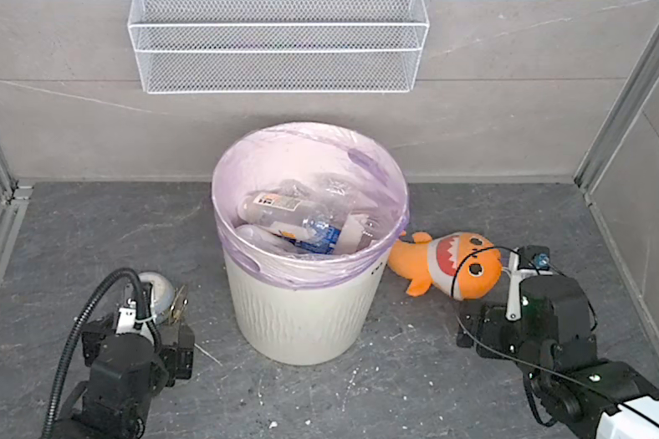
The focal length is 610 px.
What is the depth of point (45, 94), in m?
1.099
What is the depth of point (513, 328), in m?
0.735
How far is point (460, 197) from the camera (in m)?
1.212
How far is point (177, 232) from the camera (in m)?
1.156
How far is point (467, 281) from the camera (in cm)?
98.7
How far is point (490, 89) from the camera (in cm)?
109.6
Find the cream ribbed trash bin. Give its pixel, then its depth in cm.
(284, 323), 86.4 cm
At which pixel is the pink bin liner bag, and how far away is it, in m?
(298, 206), 0.849 m
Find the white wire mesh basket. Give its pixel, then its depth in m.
(215, 43), 0.952 m
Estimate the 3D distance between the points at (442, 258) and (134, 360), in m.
0.579
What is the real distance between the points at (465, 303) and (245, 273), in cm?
28.5
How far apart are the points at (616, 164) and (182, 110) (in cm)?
85.2
